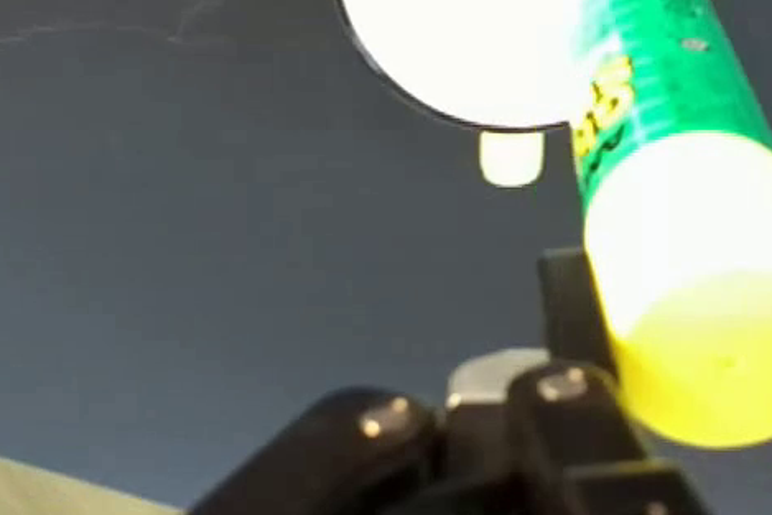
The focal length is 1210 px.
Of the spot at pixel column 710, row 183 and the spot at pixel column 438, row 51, the spot at pixel column 438, row 51 is lower.
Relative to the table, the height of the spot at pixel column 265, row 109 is 0.0 centimeters.
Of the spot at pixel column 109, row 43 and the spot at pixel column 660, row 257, the spot at pixel column 109, row 43 is lower.
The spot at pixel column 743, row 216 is 24.7 centimeters above the table.
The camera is 37.4 centimeters above the table.
